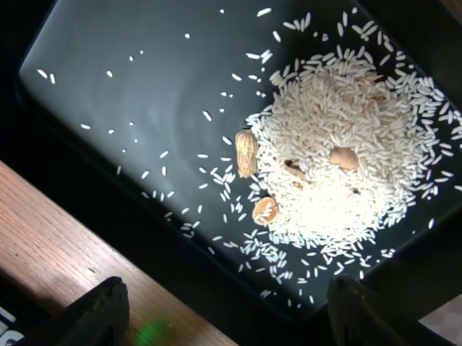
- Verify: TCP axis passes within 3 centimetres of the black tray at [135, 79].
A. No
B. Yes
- A.
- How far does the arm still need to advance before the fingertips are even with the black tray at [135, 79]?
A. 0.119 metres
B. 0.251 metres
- A.
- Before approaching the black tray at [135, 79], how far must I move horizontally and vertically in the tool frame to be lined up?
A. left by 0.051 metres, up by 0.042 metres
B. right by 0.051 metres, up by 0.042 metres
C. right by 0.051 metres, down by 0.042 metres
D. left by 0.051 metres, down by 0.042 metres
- A.
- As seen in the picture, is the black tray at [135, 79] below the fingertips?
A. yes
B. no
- B.
